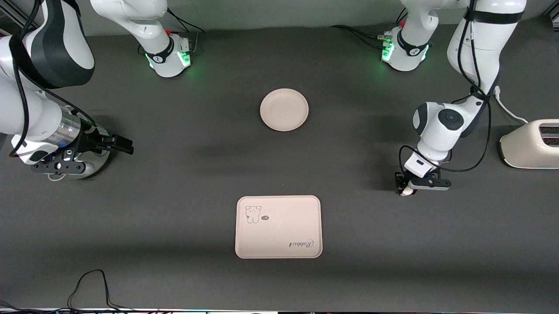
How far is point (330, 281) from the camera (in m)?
0.953
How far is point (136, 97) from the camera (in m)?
1.240
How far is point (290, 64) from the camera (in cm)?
125.1
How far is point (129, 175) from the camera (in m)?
1.116
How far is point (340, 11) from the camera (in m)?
1.274
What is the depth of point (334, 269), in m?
0.965
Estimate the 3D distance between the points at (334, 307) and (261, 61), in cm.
100.8
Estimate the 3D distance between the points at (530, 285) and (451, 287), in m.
0.249
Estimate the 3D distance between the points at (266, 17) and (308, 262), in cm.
106.2
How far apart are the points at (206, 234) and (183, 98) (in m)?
0.589
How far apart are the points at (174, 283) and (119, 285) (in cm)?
19.0
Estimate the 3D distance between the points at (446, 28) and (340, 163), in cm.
83.2
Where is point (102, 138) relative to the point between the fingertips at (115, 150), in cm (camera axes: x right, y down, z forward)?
2.6, -2.7, -9.9
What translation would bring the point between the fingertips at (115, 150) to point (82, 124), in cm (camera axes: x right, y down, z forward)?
1.7, -5.1, -15.3
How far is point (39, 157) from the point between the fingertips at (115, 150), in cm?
20.0
